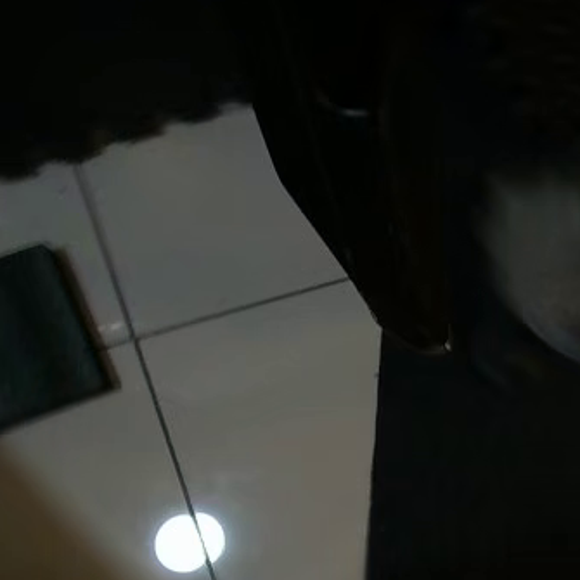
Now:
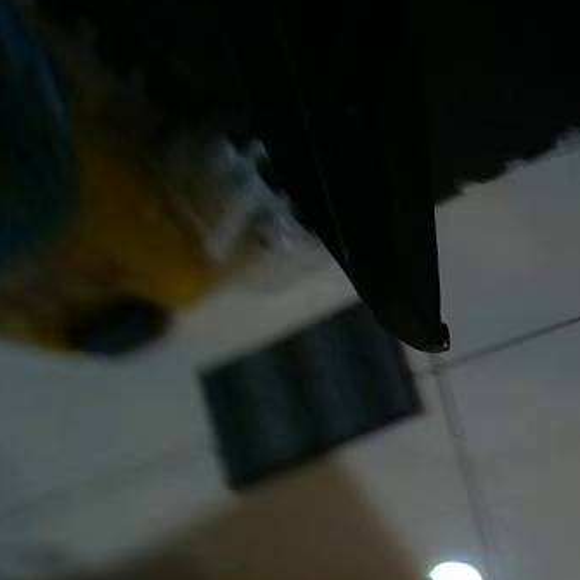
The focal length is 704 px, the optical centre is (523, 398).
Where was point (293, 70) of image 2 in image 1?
on the gripper
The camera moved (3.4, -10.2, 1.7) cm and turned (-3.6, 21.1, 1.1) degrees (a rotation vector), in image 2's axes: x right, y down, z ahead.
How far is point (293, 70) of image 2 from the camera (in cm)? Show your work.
Same point in image 1: it moves with the camera, so can't triangulate
Depth by eye ≈ 6.3 cm
